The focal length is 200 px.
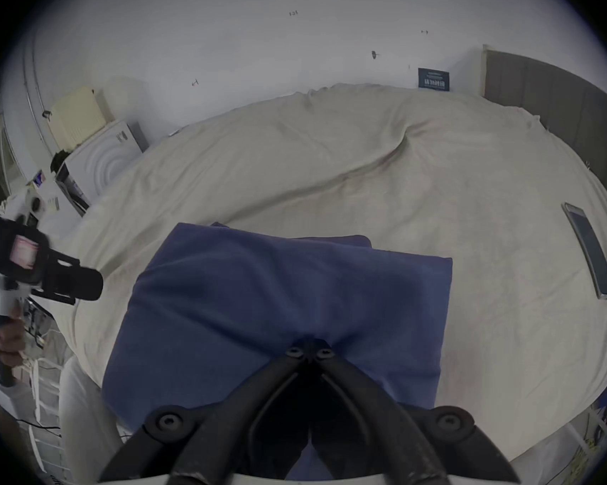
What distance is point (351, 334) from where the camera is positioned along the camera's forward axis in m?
0.113

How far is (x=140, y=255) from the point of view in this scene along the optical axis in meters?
0.227

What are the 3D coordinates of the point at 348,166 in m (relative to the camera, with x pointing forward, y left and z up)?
(0.231, -0.055, 0.093)

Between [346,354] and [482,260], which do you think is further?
[482,260]

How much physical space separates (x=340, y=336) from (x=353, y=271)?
1.71 inches

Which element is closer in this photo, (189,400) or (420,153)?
(189,400)

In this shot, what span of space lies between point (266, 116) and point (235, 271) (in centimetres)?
53.9

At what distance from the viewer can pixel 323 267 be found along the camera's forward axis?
0.137 meters

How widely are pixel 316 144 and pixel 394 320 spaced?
28.6cm

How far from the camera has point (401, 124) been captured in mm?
259

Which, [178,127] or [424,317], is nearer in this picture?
[424,317]

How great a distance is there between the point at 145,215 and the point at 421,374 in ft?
1.431

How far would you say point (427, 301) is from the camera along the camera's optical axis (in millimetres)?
112

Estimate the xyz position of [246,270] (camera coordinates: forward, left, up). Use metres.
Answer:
(0.145, 0.042, -0.020)

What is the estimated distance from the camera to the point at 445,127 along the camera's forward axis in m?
0.281

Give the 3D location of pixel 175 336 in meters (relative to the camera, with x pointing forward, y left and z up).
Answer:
(0.124, 0.099, -0.071)

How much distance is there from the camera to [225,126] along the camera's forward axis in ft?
1.904

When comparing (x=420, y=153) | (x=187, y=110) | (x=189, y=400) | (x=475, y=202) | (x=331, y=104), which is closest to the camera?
(x=189, y=400)

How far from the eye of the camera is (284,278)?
138mm

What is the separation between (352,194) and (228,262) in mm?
145

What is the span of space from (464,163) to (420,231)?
0.166 meters

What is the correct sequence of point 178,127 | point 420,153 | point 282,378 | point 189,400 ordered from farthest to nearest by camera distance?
1. point 178,127
2. point 420,153
3. point 189,400
4. point 282,378

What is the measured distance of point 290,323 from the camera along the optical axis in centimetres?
12.1
